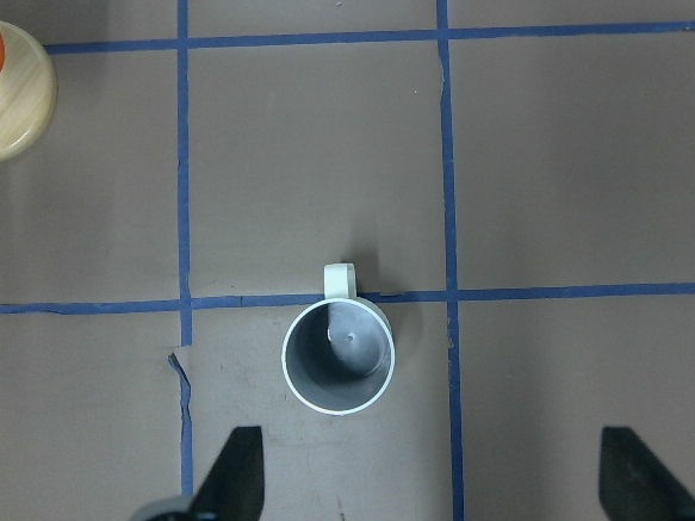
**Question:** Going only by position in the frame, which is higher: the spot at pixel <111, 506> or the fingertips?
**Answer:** The fingertips are higher in the frame.

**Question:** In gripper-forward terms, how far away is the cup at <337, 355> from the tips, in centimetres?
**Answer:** It's 32.8 centimetres.

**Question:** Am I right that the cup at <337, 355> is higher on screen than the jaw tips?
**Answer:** Yes.

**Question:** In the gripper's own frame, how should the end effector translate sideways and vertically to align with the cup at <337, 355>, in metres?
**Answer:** Go 0.057 metres left and 0.082 metres down.

